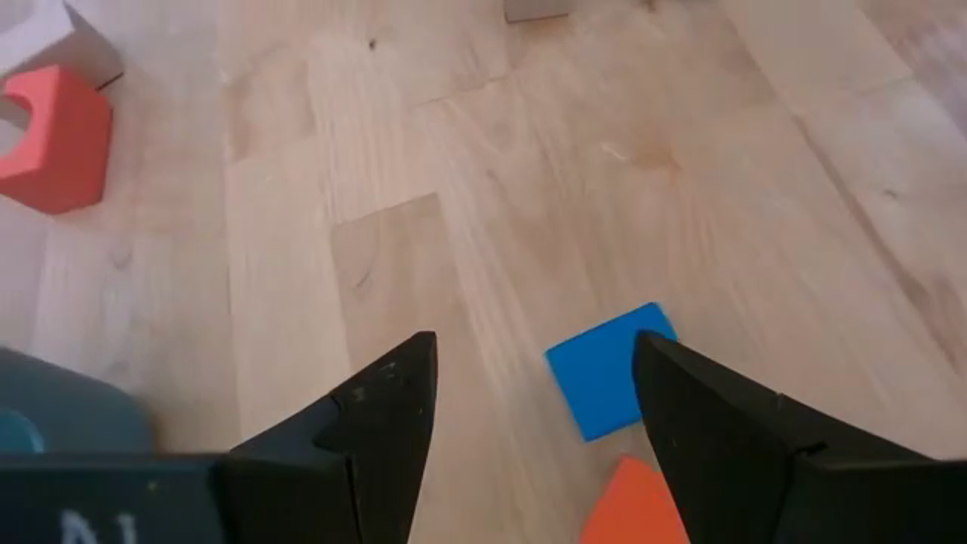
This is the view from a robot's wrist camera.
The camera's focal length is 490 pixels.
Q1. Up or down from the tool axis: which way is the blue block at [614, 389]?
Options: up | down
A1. down

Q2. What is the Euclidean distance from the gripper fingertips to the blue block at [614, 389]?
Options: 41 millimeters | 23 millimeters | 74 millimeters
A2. 41 millimeters

